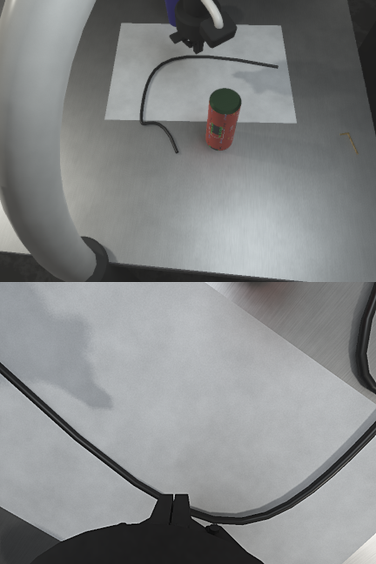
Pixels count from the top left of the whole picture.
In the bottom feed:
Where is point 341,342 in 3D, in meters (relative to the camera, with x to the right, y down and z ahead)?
(0.117, -0.062, 0.163)

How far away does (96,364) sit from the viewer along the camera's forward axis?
0.179 meters

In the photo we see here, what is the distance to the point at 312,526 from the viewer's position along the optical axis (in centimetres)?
20.1

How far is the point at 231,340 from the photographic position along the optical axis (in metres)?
0.168

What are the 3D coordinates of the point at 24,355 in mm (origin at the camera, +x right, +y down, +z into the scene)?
(-140, -58, 182)

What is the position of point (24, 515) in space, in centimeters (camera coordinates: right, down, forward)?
(-17.1, 9.7, 22.2)

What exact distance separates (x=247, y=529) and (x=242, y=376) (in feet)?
0.477

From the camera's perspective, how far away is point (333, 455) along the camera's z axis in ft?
0.602

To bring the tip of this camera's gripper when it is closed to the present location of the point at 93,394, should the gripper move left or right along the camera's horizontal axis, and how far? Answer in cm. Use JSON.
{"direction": "left", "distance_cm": 7.4}

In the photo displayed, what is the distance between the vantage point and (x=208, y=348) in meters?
0.170

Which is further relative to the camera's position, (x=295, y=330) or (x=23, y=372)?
(x=23, y=372)

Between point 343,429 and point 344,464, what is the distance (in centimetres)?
2.9

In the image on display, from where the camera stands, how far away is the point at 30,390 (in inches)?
7.27

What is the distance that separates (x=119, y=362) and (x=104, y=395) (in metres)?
0.031

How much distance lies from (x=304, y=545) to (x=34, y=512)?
27.4 centimetres

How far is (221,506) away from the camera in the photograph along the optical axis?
8.00 inches

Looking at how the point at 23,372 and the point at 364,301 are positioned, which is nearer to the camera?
the point at 364,301

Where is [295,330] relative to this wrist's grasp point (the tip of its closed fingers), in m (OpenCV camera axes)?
(0.090, -0.118, 0.036)

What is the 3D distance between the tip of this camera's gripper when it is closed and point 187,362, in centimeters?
10.8

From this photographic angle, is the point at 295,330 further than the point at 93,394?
No

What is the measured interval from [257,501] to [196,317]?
6.71 inches

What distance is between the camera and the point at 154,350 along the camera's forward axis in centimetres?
17.3

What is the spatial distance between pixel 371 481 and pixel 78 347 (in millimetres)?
278

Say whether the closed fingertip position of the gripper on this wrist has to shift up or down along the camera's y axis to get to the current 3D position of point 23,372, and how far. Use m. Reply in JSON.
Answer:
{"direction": "up", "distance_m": 0.091}

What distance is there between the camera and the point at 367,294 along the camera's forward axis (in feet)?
0.506
